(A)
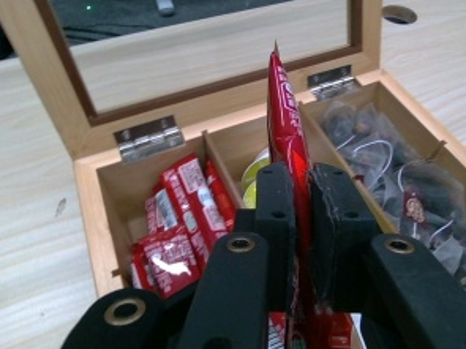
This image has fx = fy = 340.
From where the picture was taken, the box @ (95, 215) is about 19.2 cm away.
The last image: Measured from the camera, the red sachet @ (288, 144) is 10.1 cm away.
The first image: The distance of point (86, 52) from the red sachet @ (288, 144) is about 38.0 cm.
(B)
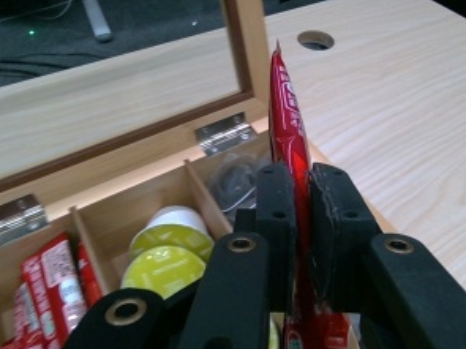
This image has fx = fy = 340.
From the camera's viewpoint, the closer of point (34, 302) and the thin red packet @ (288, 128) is the thin red packet @ (288, 128).
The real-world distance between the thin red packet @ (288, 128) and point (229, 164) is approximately 12.8 cm.
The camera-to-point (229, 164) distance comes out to 23.2 cm.
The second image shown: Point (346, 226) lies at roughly 7.4 cm from the camera.
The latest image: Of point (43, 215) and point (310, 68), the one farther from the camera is point (310, 68).
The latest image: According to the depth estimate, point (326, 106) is 36.7 cm from the camera.
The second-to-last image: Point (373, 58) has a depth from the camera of 25.4 cm.
